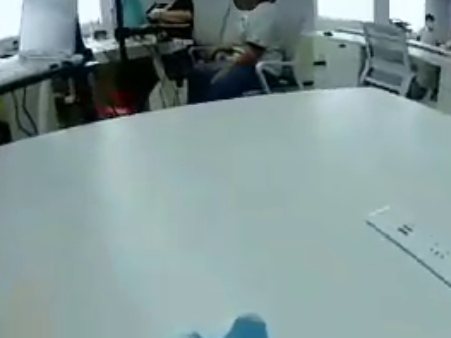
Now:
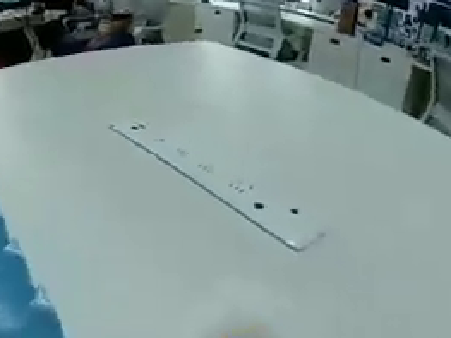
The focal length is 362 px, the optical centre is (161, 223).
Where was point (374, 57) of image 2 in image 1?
out of view
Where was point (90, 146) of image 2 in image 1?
[367, 263]
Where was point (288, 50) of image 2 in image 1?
[417, 88]
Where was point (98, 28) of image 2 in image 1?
[226, 60]
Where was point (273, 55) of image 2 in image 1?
[403, 93]
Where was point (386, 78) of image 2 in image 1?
out of view
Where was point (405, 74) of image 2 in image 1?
out of view
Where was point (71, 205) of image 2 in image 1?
out of view
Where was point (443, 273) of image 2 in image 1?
out of view
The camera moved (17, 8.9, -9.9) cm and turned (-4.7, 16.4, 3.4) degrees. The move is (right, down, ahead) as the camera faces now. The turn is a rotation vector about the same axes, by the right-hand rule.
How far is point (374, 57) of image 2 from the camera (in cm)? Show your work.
In image 1: out of view, so can't triangulate
Depth ≈ 190.0 cm
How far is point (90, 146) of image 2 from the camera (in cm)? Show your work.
In image 1: (367, 263)
Lens distortion: too large to triangulate
Depth ≈ 39.9 cm
